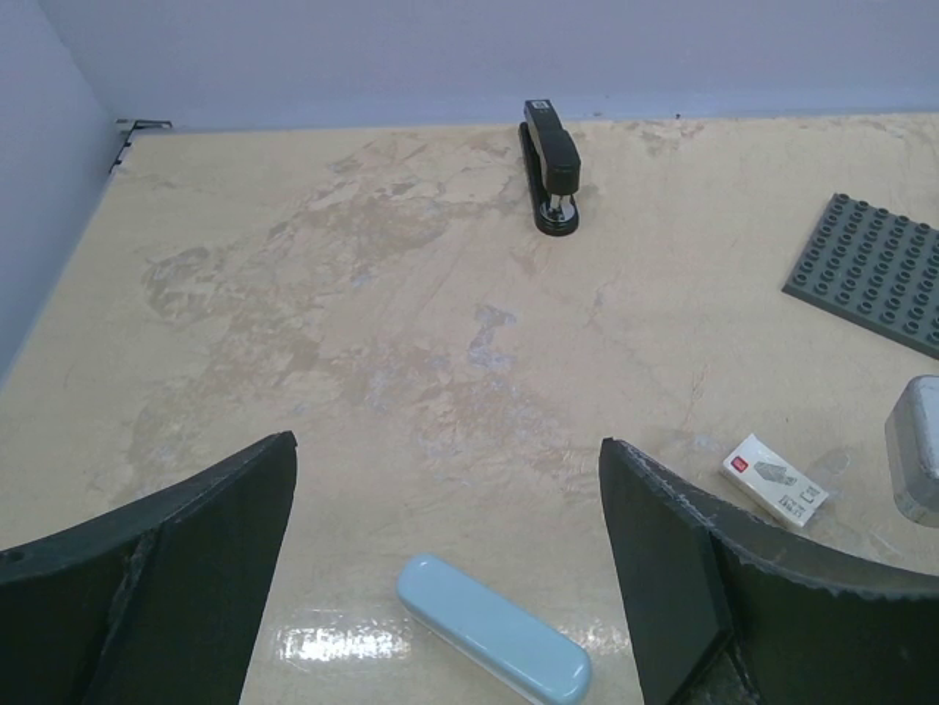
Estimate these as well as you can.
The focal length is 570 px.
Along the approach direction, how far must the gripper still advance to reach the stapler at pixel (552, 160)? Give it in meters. 0.326
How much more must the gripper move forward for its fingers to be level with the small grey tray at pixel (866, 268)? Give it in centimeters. 26.2
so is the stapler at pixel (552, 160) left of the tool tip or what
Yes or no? No
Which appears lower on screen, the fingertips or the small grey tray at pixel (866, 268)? The fingertips
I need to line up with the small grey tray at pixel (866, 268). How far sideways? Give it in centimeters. 31.1 to the right
